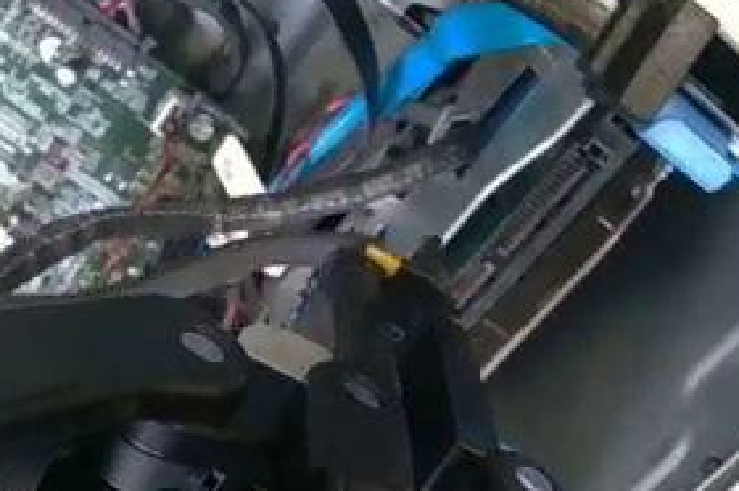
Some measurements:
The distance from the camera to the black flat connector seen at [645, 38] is 12.0 centimeters.
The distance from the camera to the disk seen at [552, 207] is 18.3 centimeters.
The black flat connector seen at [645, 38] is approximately 1.0 centimeters in width.
